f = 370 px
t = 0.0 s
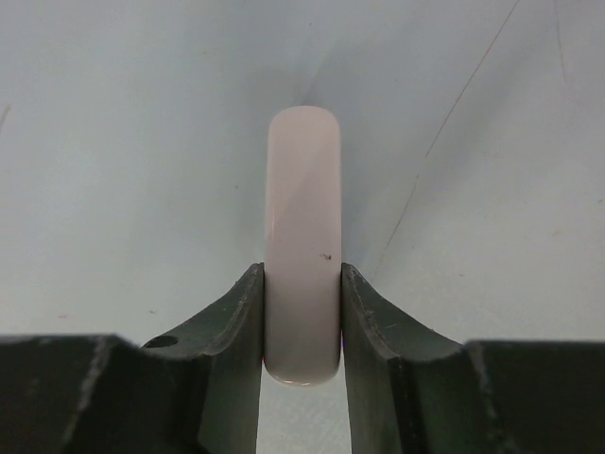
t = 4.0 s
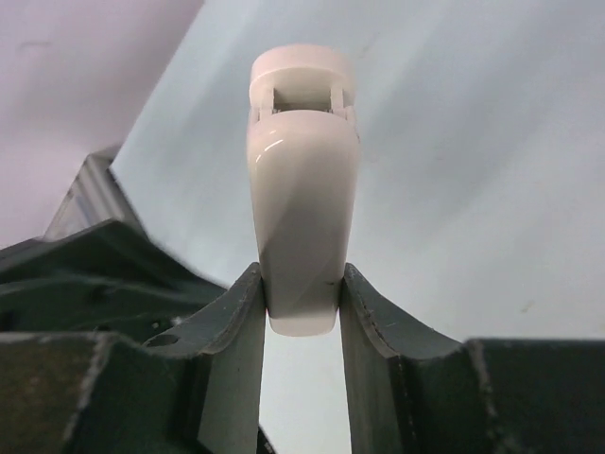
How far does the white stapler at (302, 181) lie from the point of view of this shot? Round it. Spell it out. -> nine centimetres
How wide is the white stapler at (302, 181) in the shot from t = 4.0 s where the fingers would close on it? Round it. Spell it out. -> three centimetres
